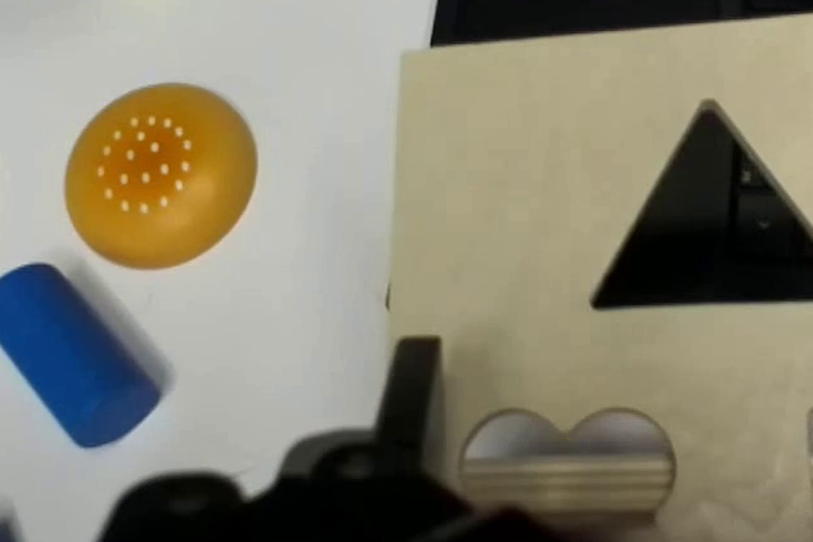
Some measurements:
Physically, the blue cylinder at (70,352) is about 2.6 inches in length.
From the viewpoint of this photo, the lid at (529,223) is 7.0 inches away.
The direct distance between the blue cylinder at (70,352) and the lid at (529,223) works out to 7.7 inches.
